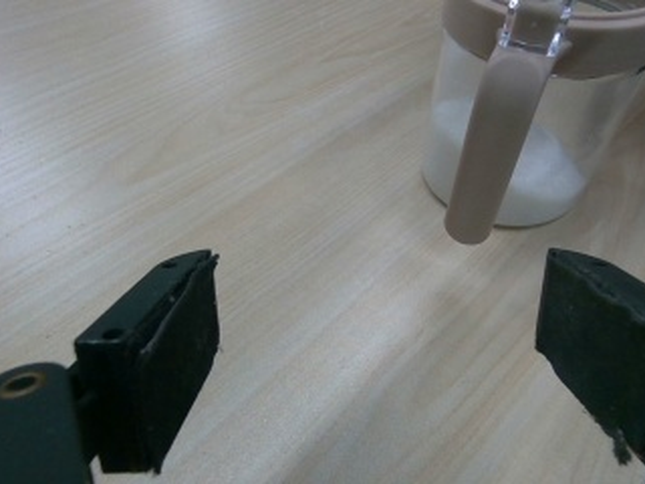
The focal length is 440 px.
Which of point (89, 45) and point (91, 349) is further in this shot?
point (89, 45)

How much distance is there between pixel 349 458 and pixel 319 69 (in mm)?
251

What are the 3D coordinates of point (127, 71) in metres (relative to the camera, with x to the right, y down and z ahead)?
(-0.135, -0.118, 0.310)

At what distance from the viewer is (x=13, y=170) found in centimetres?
24.2

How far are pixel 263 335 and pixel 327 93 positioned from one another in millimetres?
175

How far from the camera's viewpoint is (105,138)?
0.26 metres

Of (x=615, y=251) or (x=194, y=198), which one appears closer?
(x=615, y=251)

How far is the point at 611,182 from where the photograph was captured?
220mm

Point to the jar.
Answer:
(523, 152)

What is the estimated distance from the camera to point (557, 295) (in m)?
0.09

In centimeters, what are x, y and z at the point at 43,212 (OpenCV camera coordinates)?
(-13.6, -1.4, 22.0)

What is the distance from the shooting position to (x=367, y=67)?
0.30 meters

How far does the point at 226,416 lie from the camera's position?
0.15 metres

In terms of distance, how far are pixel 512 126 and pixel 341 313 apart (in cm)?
9.4

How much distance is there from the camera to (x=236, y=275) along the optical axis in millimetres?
191

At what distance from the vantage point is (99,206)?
221 mm

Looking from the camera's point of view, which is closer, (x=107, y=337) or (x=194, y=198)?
(x=107, y=337)

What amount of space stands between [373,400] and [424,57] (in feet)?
0.83
